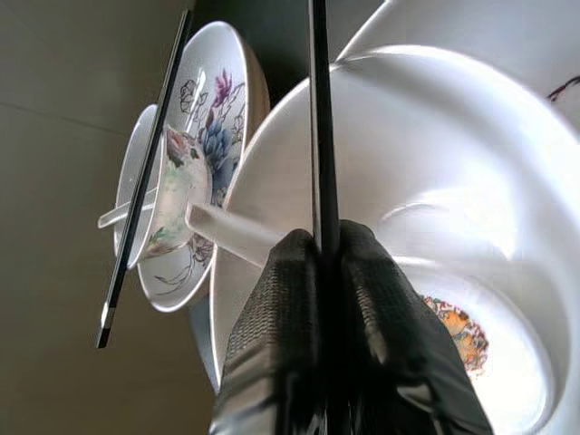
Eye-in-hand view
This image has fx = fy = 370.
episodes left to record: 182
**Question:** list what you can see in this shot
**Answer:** White bowls and dishes, some with floral patterns, white spoons, two black chopsticks and the black gripper fingers.

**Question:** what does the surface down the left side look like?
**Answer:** It's a plain brownish-grey surface with a faint line across it.

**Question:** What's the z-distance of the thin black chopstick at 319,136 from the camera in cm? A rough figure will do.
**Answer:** 9

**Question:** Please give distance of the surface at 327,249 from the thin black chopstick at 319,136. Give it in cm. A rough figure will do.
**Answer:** 3

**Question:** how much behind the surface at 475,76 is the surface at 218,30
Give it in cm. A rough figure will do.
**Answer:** 16

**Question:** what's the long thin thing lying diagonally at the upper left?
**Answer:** It's a black chopstick with a silvery band near its lower end.

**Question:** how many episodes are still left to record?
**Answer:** 182 episodes

